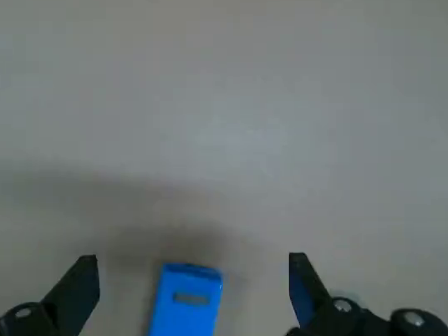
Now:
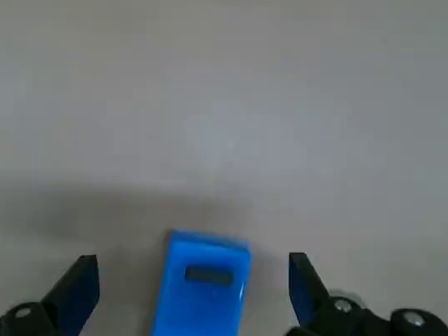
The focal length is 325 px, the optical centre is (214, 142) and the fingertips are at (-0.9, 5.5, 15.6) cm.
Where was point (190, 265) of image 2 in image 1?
[177, 291]
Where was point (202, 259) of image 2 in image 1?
[186, 286]
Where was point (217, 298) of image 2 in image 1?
[197, 315]
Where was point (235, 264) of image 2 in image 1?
[211, 290]
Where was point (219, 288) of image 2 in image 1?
[198, 308]
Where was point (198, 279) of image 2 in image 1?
[183, 301]
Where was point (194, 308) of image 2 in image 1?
[179, 322]
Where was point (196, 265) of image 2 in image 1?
[181, 291]
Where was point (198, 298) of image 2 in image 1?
[183, 315]
